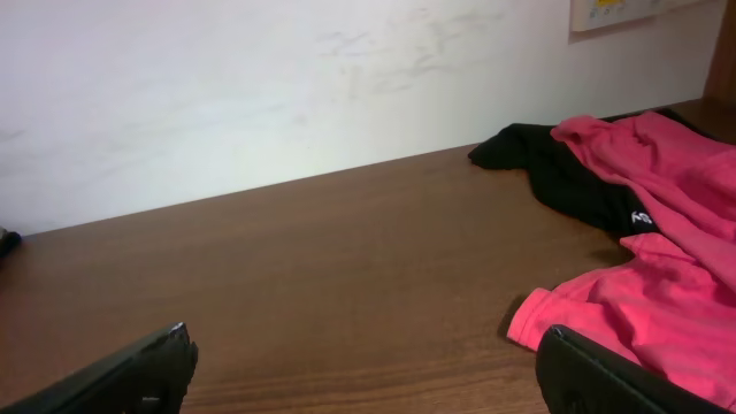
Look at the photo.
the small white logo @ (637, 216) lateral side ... right
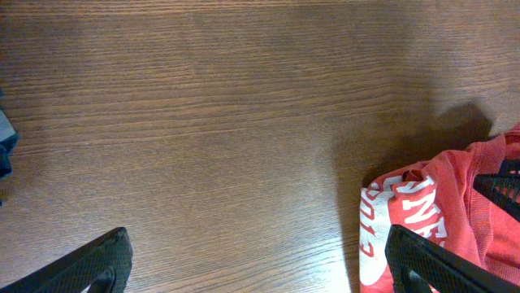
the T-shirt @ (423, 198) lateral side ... right
